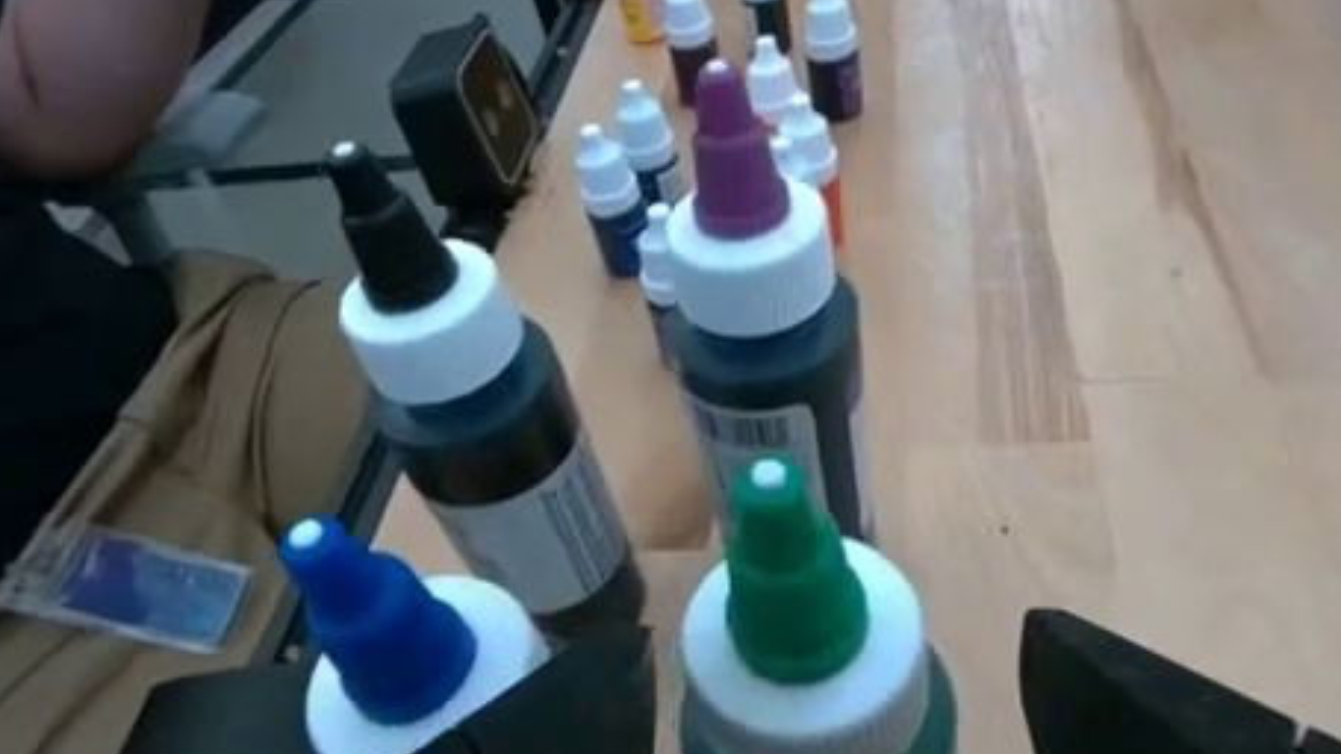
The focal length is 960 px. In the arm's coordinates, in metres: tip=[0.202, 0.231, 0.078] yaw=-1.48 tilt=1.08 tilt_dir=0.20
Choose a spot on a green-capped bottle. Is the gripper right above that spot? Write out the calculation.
Green-capped bottle: at (814, 728)
Going straight down, the gripper lands at: (842, 645)
Gap right in the image ≈ -0.004 m
Gap up in the image ≈ -0.010 m
Image right, in the arm's axes = (cos(yaw), sin(yaw)) = (cos(-1.48), sin(-1.48)) = (0.091, -0.996)
Image up, in the arm's axes = (-sin(yaw), cos(yaw)) = (0.996, 0.091)
Move = gap right × image right + gap up × image up = -0.004 × (0.091, -0.996) + (-0.010) × (0.996, 0.091) = (-0.010, 0.003) m
Target = tip + move = (0.202, 0.231) + (-0.010, 0.003) = (0.192, 0.234) m
Length of the move = √((-0.010)² + 0.003²) = 0.010 m
Lined up (within 0.02 m)? 0.010 < 0.02, so yes
